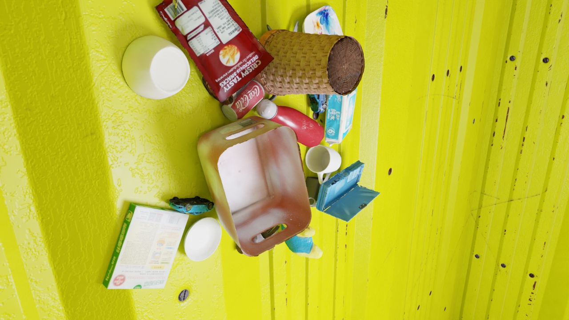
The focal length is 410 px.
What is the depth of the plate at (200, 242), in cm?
93.2
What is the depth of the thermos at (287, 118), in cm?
104.4
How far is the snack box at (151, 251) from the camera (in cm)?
82.9
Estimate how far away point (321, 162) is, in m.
1.155
